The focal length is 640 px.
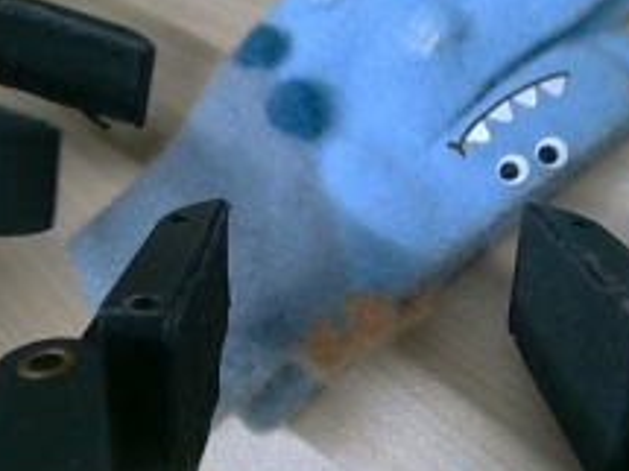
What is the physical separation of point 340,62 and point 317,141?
19mm

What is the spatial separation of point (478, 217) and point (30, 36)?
0.115 m

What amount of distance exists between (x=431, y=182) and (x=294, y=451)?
63 mm

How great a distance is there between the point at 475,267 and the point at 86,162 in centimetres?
12.8

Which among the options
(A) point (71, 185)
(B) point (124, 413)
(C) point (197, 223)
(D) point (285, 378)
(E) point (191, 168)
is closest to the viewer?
(B) point (124, 413)

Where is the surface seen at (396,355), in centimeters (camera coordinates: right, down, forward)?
(1.6, 2.4, 12.9)

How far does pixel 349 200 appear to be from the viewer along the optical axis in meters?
0.124

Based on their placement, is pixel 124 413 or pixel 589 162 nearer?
pixel 124 413

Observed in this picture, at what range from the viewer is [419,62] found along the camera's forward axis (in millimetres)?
126

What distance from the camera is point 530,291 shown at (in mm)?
90

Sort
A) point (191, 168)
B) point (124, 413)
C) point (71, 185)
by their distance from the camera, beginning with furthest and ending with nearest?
point (71, 185), point (191, 168), point (124, 413)

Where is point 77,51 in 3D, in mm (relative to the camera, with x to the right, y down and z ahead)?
(-58, -45, 153)

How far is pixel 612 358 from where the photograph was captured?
0.070m

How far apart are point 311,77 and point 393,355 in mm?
61

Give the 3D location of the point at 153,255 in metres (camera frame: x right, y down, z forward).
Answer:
(-0.021, 0.003, 0.082)

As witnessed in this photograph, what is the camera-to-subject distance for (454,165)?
0.121 metres

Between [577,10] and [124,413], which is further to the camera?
[577,10]

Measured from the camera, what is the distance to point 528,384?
115 mm

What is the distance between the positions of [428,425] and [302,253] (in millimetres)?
40

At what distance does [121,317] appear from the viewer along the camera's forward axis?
67 millimetres

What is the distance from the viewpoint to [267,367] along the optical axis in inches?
4.37

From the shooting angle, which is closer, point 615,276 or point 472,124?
point 615,276

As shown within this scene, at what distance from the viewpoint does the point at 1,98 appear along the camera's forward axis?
0.232m
